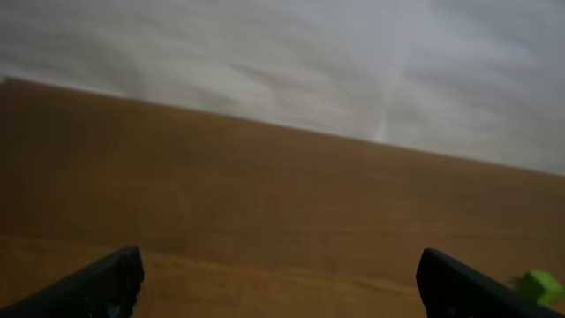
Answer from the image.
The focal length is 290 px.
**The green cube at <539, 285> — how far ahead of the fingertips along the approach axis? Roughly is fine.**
Roughly 17 cm

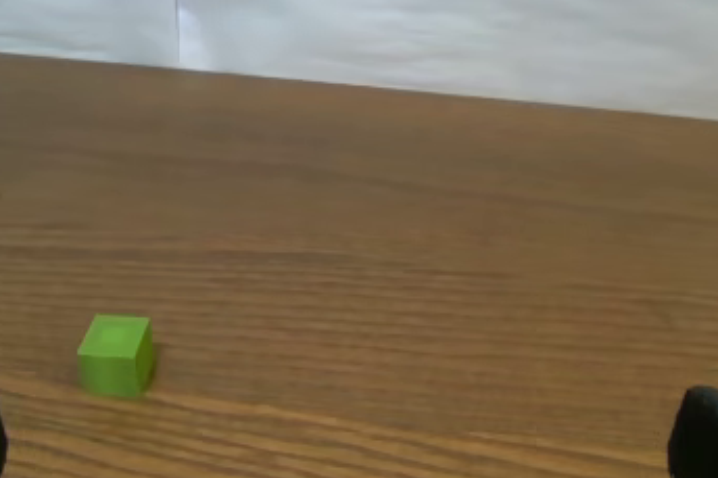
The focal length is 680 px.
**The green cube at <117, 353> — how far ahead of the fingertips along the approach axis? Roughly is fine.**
Roughly 15 cm

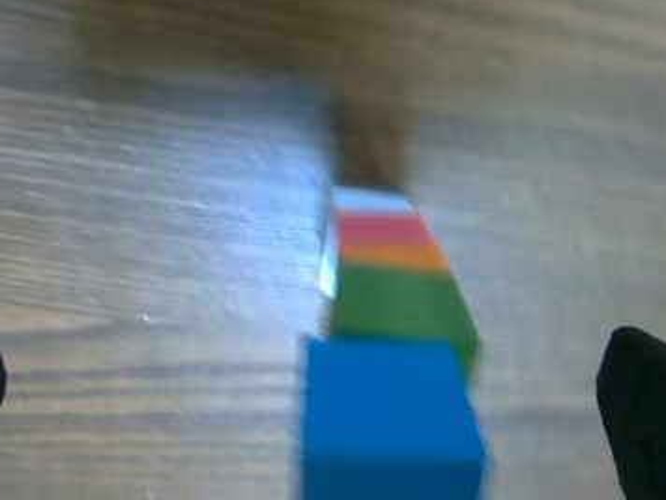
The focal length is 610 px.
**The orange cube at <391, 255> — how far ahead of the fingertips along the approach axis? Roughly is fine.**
Roughly 5 cm

